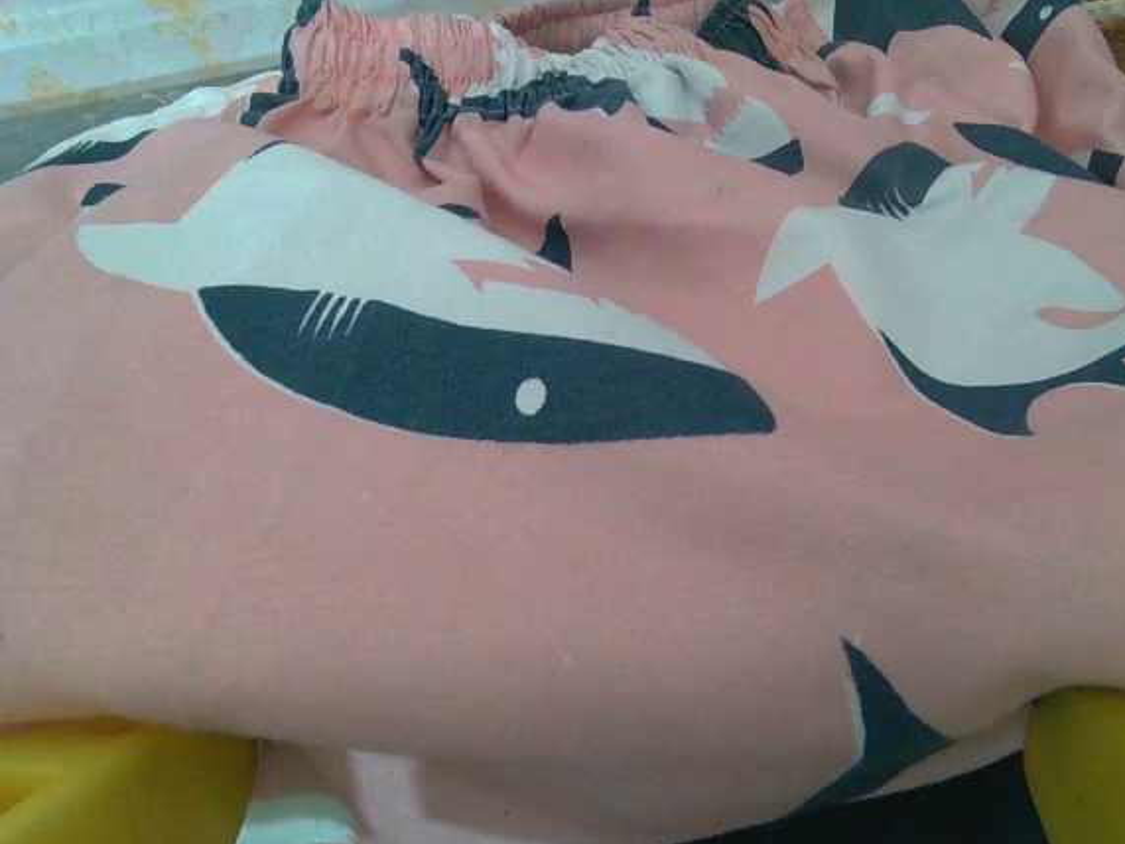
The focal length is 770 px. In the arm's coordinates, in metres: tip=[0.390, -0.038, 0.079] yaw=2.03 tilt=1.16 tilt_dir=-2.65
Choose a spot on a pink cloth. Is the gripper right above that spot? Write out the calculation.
Pink cloth: pixel (594, 559)
Going straight down, the gripper lands at: (641, 723)
Error right in the image ≈ -0.003 m
Error up in the image ≈ 0.006 m
Image right, in the arm's axes = (cos(yaw), sin(yaw)) = (cos(2.03), sin(2.03)) = (-0.443, 0.896)
Image up, in the arm's axes = (-sin(yaw), cos(yaw)) = (-0.896, -0.443)
Move = error right × image right + error up × image up = -0.003 × (-0.443, 0.896) + 0.006 × (-0.896, -0.443) = (-0.004, -0.005) m
Goal = tip + move = (0.390, -0.038) + (-0.004, -0.005) = (0.386, -0.043) m
Distance to move = √((-0.004)² + (-0.005)²) = 0.006 m
Lined up (within 0.02 m)? 0.006 < 0.02, so yes
